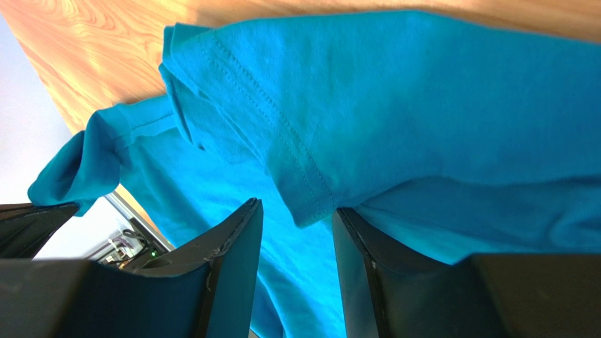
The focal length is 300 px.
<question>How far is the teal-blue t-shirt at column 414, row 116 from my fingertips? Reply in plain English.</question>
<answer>The teal-blue t-shirt at column 414, row 116 lies roughly 7.3 centimetres from the fingertips.</answer>
